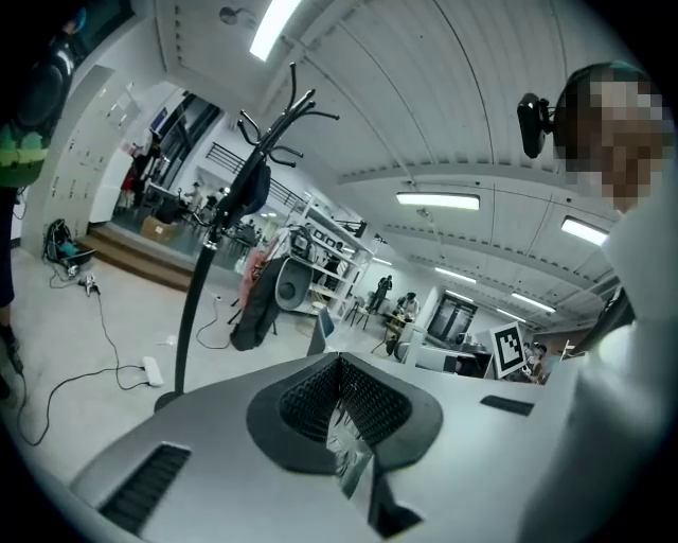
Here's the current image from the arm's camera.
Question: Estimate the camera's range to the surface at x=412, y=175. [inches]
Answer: around 72.5 inches

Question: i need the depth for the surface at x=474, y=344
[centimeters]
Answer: around 17.9 centimeters

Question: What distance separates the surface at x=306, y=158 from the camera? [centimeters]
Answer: around 267.2 centimeters

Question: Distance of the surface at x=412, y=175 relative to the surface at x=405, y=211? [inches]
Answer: around 50.3 inches

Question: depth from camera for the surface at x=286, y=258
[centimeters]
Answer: around 135.6 centimeters

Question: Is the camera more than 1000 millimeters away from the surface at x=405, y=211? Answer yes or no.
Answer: yes

